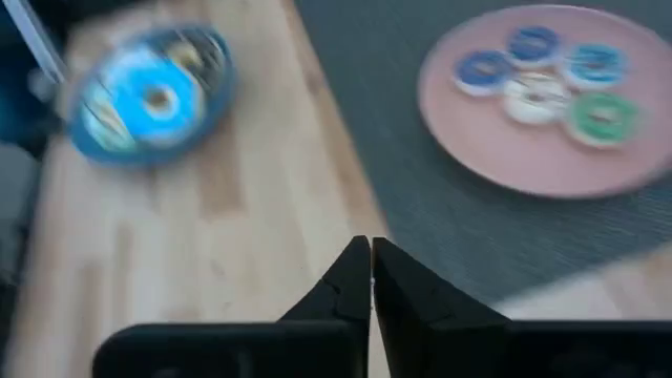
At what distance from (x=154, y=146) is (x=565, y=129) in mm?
373

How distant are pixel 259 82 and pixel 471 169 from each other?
0.849 ft

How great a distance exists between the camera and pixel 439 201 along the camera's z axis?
0.925 feet

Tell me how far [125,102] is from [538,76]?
390mm

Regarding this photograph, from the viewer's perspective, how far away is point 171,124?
0.332m

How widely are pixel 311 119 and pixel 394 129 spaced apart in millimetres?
87

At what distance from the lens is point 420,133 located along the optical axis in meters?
0.314

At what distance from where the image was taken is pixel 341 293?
0.068 meters

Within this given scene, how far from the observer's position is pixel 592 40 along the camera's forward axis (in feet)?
0.990

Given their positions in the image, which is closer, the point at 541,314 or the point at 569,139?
the point at 541,314

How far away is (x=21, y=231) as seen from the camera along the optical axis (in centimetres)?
36.7

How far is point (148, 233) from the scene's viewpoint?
332mm

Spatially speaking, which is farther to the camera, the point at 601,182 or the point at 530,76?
the point at 530,76

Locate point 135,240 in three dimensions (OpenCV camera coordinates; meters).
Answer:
(-0.197, 0.048, 0.331)

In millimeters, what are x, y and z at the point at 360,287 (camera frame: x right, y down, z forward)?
(5, 20, 71)

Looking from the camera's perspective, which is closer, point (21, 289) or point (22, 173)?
point (21, 289)

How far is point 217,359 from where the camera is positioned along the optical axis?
3.5 centimetres

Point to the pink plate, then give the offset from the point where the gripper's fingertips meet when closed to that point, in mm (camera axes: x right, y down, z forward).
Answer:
[494, 147], offset (121, -56, 176)
